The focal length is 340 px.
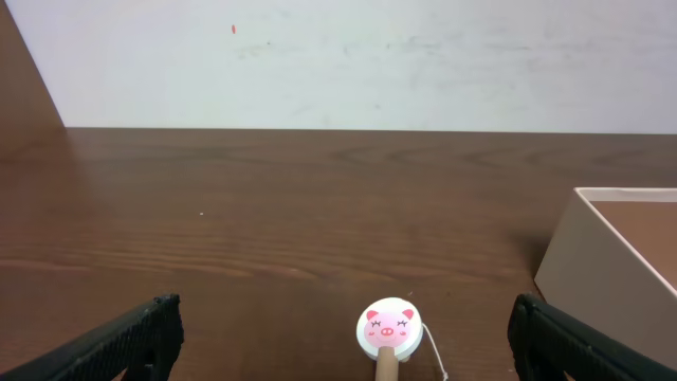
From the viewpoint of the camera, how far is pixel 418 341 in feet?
0.790

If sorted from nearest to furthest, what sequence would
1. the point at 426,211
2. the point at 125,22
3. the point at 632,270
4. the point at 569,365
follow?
the point at 569,365
the point at 632,270
the point at 426,211
the point at 125,22

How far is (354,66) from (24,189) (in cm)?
49.3

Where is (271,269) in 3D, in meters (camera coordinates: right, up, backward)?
(-0.067, -0.075, -0.329)

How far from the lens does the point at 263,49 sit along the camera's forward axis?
21.14 inches

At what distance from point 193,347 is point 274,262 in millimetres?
102

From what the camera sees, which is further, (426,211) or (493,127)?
(493,127)

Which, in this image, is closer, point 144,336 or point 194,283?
point 144,336

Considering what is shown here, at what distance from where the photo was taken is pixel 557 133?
58.6 centimetres

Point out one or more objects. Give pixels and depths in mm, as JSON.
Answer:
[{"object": "pale wall", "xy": [339, 64], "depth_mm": 543}, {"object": "pig-face paddle toy", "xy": [388, 330], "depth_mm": 251}]

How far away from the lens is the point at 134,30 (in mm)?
535

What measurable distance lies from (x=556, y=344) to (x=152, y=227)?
1.322 ft

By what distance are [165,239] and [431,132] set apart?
438mm

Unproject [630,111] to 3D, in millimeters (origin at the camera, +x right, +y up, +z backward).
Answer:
(475, 131, -557)

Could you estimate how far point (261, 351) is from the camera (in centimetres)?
25.7

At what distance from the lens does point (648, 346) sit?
195mm

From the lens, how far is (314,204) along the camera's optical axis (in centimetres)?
41.8

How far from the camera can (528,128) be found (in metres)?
0.583
